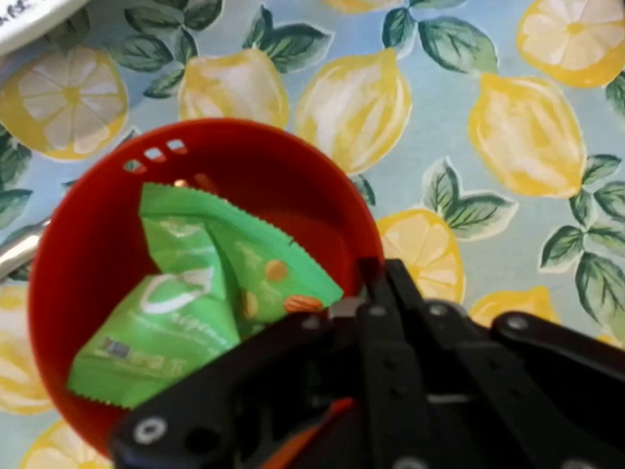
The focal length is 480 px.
depth reading for point <105, 376> - 0.158 m
larger camera distance point <308, 336> or point <6, 116> - point <6, 116>
farther of point <262, 341> and point <340, 33> - point <340, 33>
